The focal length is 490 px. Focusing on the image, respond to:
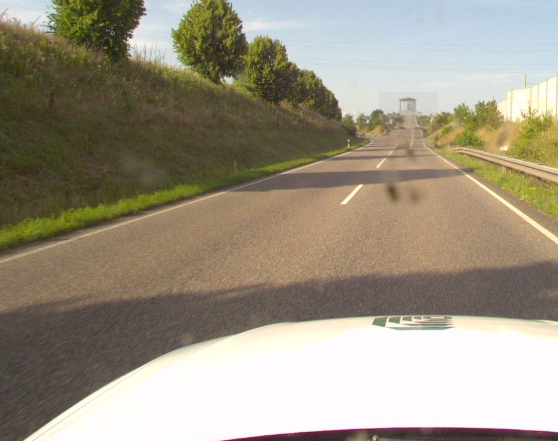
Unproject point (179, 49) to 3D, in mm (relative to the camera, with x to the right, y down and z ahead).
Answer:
(-7619, -13459, 40291)

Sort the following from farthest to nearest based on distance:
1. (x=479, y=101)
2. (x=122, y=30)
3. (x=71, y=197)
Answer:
(x=479, y=101)
(x=122, y=30)
(x=71, y=197)

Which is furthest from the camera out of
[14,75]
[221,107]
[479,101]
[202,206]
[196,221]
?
[479,101]

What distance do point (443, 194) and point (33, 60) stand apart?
15.8 metres

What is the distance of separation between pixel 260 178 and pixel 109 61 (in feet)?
42.4

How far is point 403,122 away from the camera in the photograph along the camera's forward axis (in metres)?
40.1

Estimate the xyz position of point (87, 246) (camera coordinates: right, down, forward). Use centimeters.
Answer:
(-251, 28, 786)

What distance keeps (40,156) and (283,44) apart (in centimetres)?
4352

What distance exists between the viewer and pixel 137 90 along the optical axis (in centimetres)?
2458

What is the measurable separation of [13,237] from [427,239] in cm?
591

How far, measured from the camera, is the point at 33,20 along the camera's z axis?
71.6 feet

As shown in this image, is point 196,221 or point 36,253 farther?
point 196,221

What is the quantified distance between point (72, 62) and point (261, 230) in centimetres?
1749

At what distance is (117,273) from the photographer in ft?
20.5

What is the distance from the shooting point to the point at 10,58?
1866 centimetres

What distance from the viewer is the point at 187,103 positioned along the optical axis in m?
28.3

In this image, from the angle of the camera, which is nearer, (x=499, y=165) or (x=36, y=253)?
(x=36, y=253)

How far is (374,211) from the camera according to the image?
950 cm

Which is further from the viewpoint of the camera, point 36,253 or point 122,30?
point 122,30

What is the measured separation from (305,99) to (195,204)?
2315 inches

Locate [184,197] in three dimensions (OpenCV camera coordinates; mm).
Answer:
(-2154, -612, 12975)

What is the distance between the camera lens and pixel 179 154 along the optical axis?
2094 cm

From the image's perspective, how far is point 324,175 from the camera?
18385 mm
